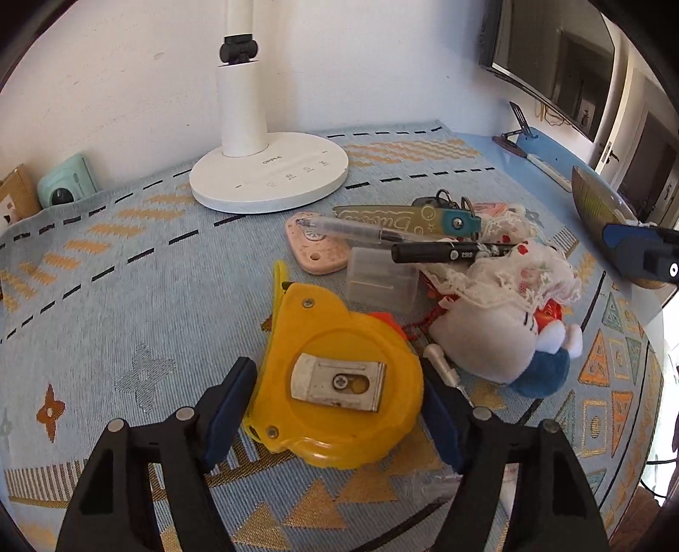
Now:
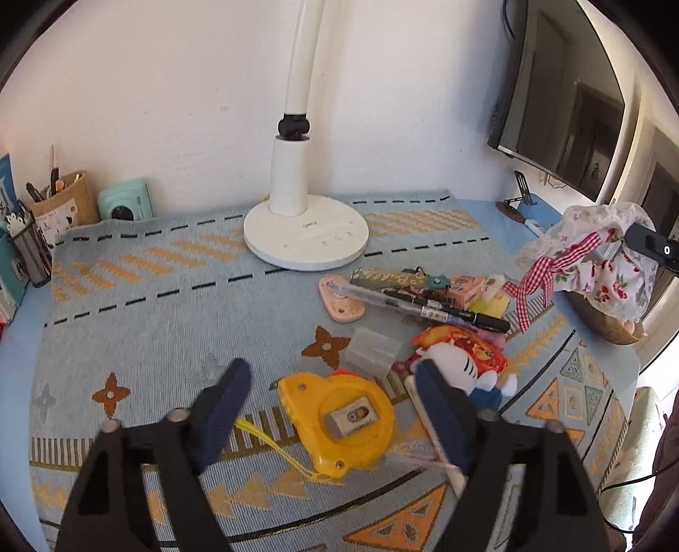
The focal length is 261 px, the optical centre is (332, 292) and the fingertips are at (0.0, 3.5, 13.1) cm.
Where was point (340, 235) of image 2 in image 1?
[311, 165]
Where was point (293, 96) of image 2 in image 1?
[233, 14]
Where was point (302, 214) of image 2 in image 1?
[262, 151]
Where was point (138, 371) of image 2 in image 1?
[71, 379]
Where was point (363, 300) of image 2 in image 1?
[347, 237]
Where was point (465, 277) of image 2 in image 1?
[482, 203]
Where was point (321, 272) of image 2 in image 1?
[289, 211]
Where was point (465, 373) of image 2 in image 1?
[526, 328]
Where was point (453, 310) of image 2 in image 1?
[476, 243]
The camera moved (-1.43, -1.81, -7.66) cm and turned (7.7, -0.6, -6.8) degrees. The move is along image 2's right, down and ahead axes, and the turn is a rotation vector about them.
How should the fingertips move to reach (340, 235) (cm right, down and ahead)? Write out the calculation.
Same point in image 1: (311, 165)
Lens distortion: too large to triangulate
Estimated depth: about 30.9 cm
Right of the camera: about 0.9 cm
Down from the camera: about -6.9 cm
Offset = (right, down, depth) - fingertips = (0.9, -6.9, 30.9) - (0.0, 3.5, 13.1) = (0.9, -10.4, 17.8) cm
Is that point where the fingertips would close? no
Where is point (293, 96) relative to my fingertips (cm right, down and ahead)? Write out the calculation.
Same point in image 1: (233, 14)
Lens distortion: too large to triangulate
Estimated depth: about 22.2 cm
Right of the camera: about -4.3 cm
Down from the camera: about -21.2 cm
Offset = (right, down, depth) - fingertips = (-4.3, -21.2, 22.2) - (0.0, 3.5, 13.1) = (-4.3, -24.7, 9.1) cm
Is that point where the fingertips would close? no
